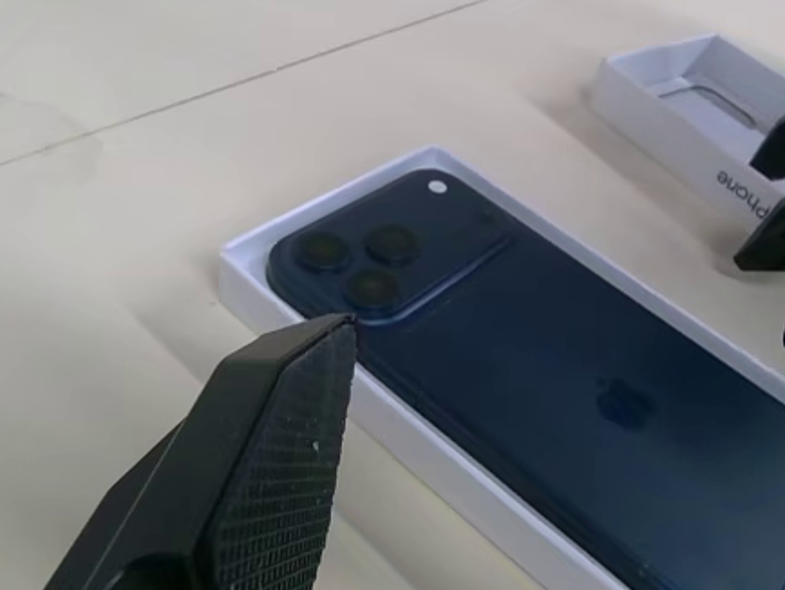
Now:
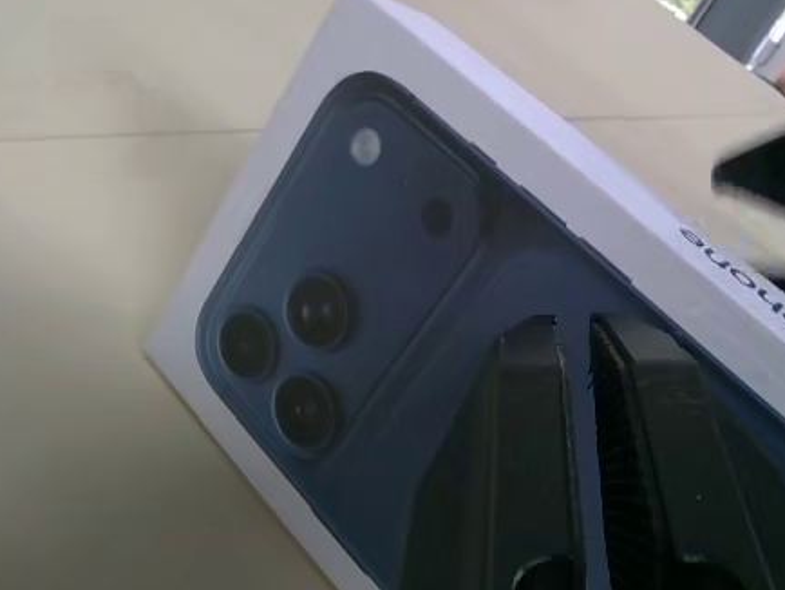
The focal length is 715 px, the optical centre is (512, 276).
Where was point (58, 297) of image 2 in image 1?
[23, 348]
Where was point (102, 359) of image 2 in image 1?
[80, 391]
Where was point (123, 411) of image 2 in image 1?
[113, 431]
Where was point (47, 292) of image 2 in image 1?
[12, 346]
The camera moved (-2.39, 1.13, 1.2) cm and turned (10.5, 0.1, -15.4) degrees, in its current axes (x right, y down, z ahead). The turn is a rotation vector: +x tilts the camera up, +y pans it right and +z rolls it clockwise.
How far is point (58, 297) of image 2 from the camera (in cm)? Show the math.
In image 1: (23, 348)
Lens distortion: too large to triangulate
Depth by eye: about 16.0 cm
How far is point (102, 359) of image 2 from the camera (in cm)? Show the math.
In image 1: (80, 391)
Lens distortion: too large to triangulate
Depth by eye: about 15.4 cm
